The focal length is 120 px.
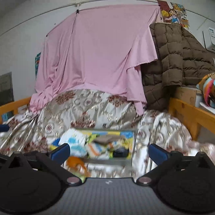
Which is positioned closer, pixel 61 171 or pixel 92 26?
pixel 61 171

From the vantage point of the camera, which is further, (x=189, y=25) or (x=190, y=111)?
(x=189, y=25)

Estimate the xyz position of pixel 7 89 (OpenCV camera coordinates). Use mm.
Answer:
(-1453, -291, 1331)

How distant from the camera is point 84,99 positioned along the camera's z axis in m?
0.801

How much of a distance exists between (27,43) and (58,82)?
820 millimetres

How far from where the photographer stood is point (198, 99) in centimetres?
44.8

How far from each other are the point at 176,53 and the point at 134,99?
0.394 meters

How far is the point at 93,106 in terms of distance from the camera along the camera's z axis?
736mm

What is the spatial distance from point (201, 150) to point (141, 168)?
0.199m

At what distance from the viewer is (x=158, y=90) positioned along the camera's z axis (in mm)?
717

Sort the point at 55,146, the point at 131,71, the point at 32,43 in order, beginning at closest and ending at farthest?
the point at 55,146 → the point at 131,71 → the point at 32,43

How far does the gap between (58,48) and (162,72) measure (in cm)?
104.2

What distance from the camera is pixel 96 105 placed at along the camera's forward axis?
0.748 m

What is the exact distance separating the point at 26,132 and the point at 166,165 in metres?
0.668

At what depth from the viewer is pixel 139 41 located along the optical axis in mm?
796

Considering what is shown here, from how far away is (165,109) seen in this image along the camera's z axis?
2.367 feet

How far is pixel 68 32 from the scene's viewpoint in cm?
109.1

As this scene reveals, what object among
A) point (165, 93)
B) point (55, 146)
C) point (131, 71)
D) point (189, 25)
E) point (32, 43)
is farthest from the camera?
point (32, 43)

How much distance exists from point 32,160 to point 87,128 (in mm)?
612

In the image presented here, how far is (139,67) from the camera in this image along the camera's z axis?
2.636 ft

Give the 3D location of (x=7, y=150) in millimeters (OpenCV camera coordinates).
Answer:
(-431, 173, 369)

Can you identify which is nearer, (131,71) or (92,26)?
(131,71)

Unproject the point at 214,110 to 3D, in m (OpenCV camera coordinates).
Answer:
(0.383, 0.003, 0.318)
